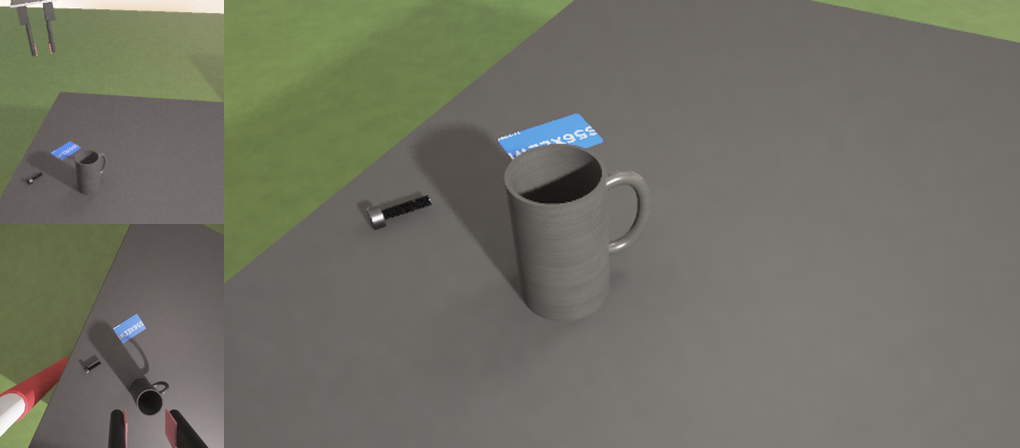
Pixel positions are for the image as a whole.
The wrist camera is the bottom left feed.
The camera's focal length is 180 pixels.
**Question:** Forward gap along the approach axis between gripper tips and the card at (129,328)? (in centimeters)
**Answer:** approximately 38.4 centimeters

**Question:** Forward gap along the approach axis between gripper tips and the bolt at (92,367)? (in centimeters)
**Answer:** approximately 36.3 centimeters

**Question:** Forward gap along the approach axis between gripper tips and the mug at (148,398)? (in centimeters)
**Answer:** approximately 37.2 centimeters

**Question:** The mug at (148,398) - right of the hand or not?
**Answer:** yes

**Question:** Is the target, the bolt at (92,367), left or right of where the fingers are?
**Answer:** left

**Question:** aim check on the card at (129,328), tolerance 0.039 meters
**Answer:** no

